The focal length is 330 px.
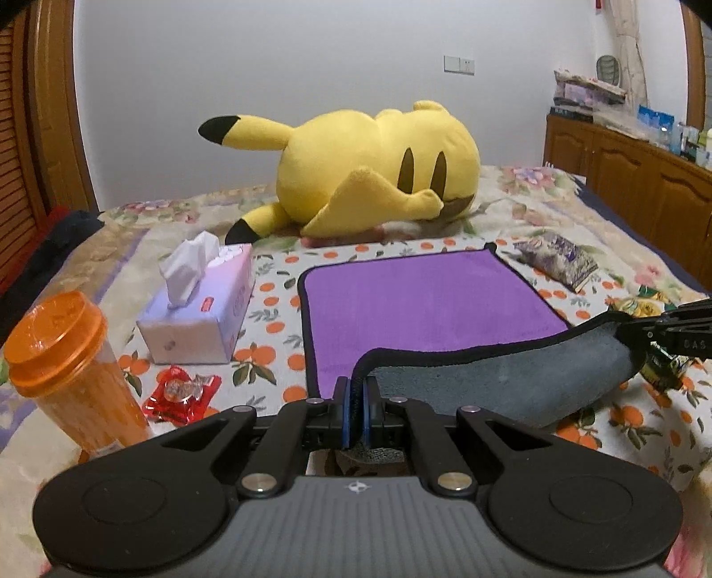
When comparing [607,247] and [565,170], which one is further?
[565,170]

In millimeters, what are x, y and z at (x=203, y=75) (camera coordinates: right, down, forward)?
(-713, -1068, 1120)

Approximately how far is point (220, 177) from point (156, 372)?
1.439 m

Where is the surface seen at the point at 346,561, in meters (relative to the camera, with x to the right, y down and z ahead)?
(-0.002, 0.039, 0.040)

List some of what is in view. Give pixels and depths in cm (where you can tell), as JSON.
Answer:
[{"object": "orange cup", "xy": [71, 374]}, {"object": "tissue box", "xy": [200, 311], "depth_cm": 27.2}, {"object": "purple towel", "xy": [423, 303], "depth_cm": 36.8}, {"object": "red candy wrapper", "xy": [183, 394], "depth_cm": 24.8}, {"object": "yellow plush toy", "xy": [378, 169]}]

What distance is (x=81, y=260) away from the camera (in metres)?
0.464

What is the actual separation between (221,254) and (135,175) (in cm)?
150.1

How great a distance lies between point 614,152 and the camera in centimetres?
105.7

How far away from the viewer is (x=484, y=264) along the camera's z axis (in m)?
0.441

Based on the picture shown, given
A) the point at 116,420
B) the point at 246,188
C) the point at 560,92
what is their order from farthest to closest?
the point at 560,92 > the point at 246,188 > the point at 116,420

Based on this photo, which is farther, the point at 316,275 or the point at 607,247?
the point at 607,247

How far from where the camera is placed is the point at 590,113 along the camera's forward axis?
1154mm

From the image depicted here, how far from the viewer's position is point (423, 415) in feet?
0.307

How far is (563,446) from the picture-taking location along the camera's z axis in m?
0.066

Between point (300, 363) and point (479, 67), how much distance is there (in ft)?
5.741

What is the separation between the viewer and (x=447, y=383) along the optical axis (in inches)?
7.00

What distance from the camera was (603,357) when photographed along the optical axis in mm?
198

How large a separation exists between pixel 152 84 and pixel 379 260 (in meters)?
1.547
